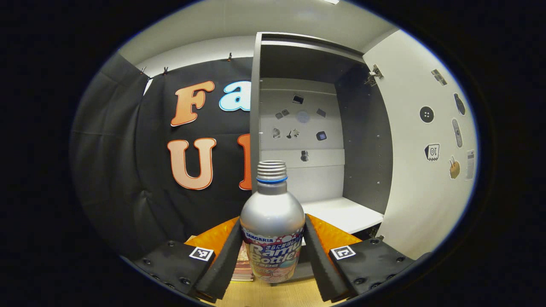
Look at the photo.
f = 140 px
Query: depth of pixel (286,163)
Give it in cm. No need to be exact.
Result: It's 53 centimeters away.
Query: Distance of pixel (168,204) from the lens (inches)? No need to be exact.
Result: I'd estimate 26 inches.
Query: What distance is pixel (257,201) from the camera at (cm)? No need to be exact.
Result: Depth: 11 centimeters.
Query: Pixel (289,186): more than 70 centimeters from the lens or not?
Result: no
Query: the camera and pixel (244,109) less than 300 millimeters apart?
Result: no
